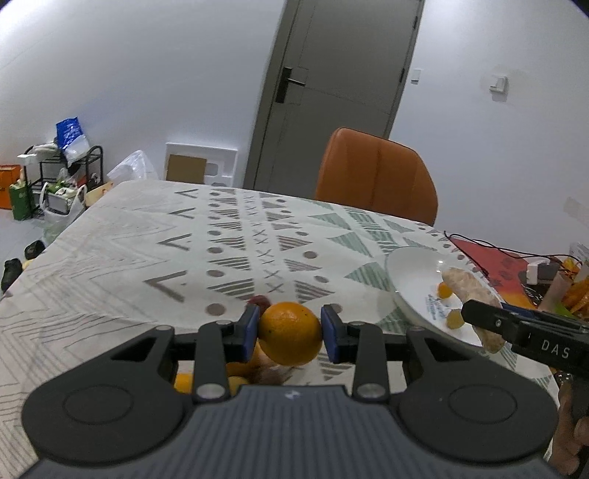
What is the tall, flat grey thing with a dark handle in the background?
It is a door.

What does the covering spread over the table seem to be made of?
It seems to be made of fabric.

Which one is closer up, the orange at <289, 333> or the patterned worktop at <147, 254>? Reply in plain English.
That would be the orange.

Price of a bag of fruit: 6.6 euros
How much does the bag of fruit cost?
6.6 euros

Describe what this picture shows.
A black gripper is at a round orange fruit over a table with a patterned cover, with more fruit, a white bowl and a second gripper nearby, and a brown chair and a grey door behind.

